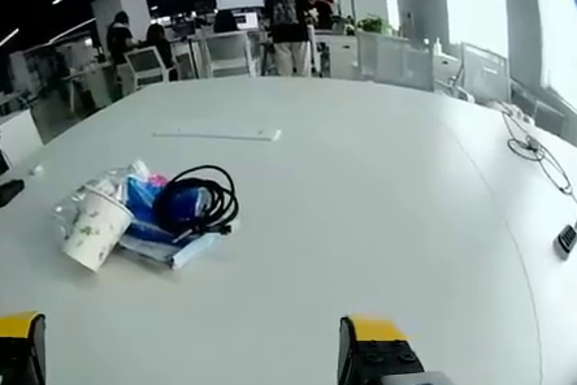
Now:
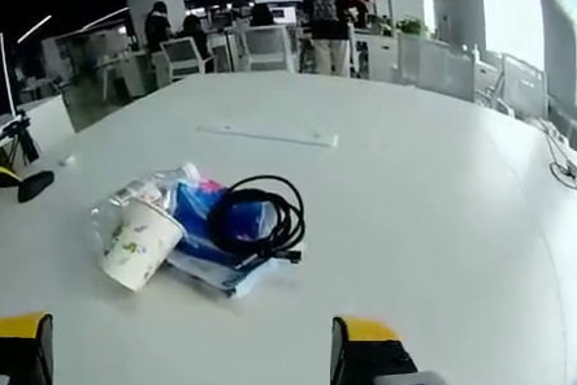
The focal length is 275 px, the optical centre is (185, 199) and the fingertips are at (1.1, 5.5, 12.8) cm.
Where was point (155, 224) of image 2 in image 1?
[106, 210]
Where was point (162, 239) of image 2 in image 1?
[113, 224]
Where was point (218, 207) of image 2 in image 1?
[162, 196]
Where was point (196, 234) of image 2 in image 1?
[145, 220]
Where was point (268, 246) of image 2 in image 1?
[202, 222]
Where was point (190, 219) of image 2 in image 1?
[140, 208]
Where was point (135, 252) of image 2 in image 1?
[90, 235]
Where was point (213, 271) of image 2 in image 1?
[158, 248]
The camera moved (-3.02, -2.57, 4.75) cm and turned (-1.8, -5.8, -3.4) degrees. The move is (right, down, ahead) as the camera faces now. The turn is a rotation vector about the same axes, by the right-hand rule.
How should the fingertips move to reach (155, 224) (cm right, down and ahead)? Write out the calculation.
In image 1: (106, 210)
Lens distortion: small
Corrected for the turn = (106, 210) rotated by (1.8, 5.8, 3.4) degrees = (135, 197)
Parallax in y = 197 − 224 = -27 px
Pixels from centre = 197 − 199 = -2 px
Depth = (focal length × move down − pixels from centre × move ahead) / parallax = (275 × (-2.57) − (-2) × 4.75) / (-27) = (-706.75 − (-9.5)) / (-27) = -697.25 / (-27) = 25.8 cm
Right of the camera = (x − centre x) × depth / focal length = (155 − 185) × 25.8 / 275 = -2.8 cm
Down from the camera = (y − centre y) × depth / focal length = (224 − 199) × 25.8 / 275 = 2.3 cm
From the fingertips = (right, down, depth) − fingertips = (-2.8, 2.3, 25.8) − (1.1, 5.5, 12.8) = (-3.9, -3.2, 13.0) cm
Between the fingers? no
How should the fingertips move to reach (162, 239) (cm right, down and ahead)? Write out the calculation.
In image 1: (113, 224)
Lens distortion: small
Corrected for the turn = (113, 224) rotated by (1.8, 5.8, 3.4) degrees = (141, 211)
Parallax in y = 211 − 239 = -28 px
Pixels from centre = 211 − 199 = 12 px
Depth = (focal length × move down − pixels from centre × move ahead) / parallax = (275 × (-2.57) − 12 × 4.75) / (-28) = (-706.75 − 57) / (-28) = -763.75 / (-28) = 27.3 cm
Right of the camera = (x − centre x) × depth / focal length = (162 − 185) × 27.3 / 275 = -2.3 cm
Down from the camera = (y − centre y) × depth / focal length = (239 − 199) × 27.3 / 275 = 4.0 cm
From the fingertips = (right, down, depth) − fingertips = (-2.3, 4.0, 27.3) − (1.1, 5.5, 12.8) = (-3.4, -1.5, 14.5) cm
Between the fingers? no
